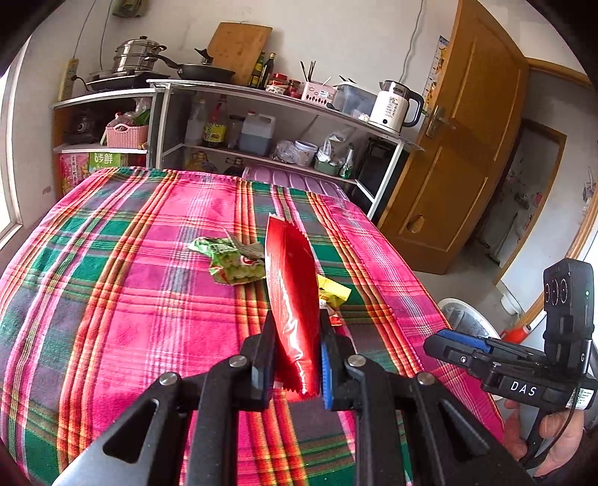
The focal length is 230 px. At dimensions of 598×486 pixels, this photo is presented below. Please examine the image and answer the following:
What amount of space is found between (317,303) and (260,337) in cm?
3.2

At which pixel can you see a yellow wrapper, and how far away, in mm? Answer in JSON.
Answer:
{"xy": [333, 293], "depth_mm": 210}

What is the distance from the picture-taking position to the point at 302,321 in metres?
0.096

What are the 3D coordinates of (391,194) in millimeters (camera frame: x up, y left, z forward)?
(325, -503, 1096)

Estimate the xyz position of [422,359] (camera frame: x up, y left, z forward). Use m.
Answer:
(-0.109, -0.137, 0.202)

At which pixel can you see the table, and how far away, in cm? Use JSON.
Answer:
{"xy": [411, 305], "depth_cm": 27.3}

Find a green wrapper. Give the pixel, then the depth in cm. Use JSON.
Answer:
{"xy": [232, 261], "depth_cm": 20.8}

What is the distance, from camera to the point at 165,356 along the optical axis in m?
0.138

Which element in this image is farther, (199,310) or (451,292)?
(451,292)

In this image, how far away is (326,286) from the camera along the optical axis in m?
0.214

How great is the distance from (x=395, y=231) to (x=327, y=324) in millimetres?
1245

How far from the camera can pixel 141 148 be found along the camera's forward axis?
2.342 ft

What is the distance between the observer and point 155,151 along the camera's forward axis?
758 mm

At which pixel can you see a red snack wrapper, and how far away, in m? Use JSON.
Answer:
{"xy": [289, 283], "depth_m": 0.104}

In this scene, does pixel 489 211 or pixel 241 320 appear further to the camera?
pixel 489 211

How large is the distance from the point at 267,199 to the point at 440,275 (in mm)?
1644

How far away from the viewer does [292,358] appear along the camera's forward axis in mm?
90

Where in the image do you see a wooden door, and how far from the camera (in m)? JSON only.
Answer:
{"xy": [467, 149], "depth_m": 0.909}

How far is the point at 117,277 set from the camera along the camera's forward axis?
0.568 feet

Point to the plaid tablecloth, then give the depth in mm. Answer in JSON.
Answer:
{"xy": [130, 299], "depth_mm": 164}

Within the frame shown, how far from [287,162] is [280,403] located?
1.152m

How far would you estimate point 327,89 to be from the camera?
32.78 inches

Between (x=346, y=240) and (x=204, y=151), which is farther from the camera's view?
(x=204, y=151)
